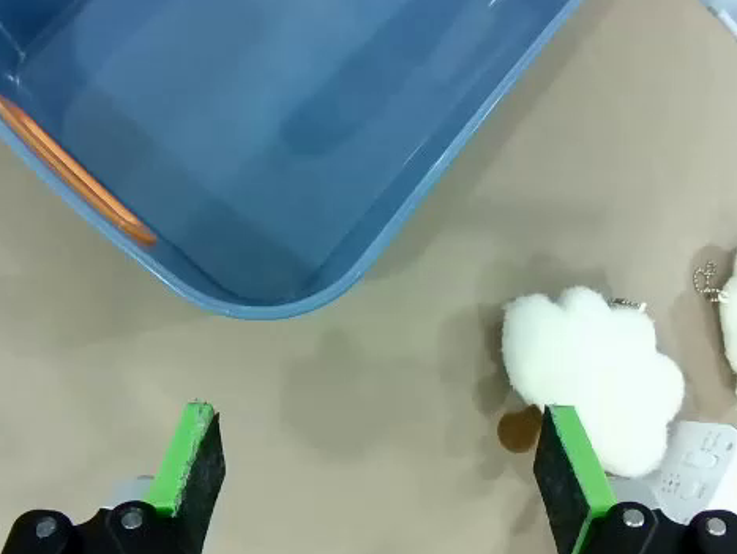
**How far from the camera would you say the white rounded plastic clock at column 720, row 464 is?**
21.6 cm

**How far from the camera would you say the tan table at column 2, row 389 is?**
22.2 cm

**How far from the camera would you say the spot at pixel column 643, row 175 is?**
29.0 cm

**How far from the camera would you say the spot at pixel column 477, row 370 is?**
26.2 cm

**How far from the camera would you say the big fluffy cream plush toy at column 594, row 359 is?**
23.4 cm

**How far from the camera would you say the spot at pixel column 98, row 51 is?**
23.7 cm

